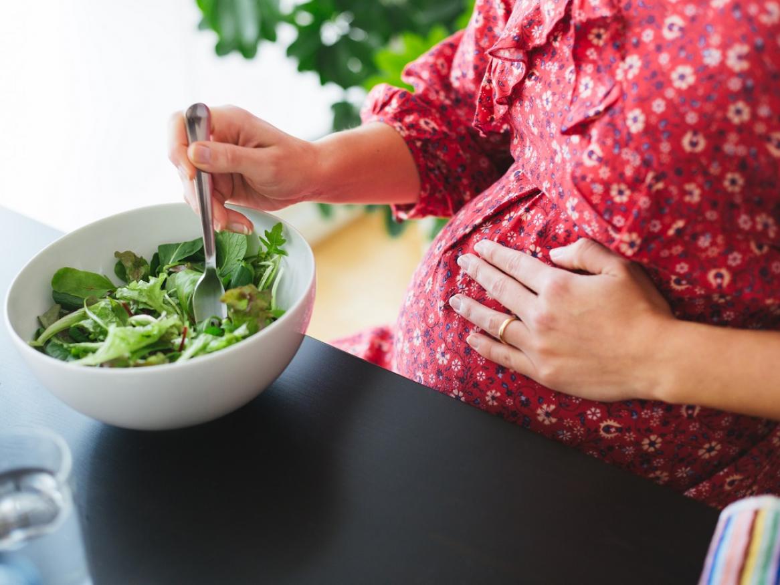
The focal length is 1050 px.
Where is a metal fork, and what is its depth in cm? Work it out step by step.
Pixel: (203, 192)
Endpoints: (198, 103), (211, 316)
Span in pixels = sqrt((211 - 198)^2 + (316 - 103)^2) = 213 px
Physical span: about 16.5 cm
Depth = focal length * physical span / span in pixels = 1050 * 16.5 / 213 = 81.3 cm
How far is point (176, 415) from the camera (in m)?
0.727
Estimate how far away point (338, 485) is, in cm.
72.7
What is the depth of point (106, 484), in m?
0.733
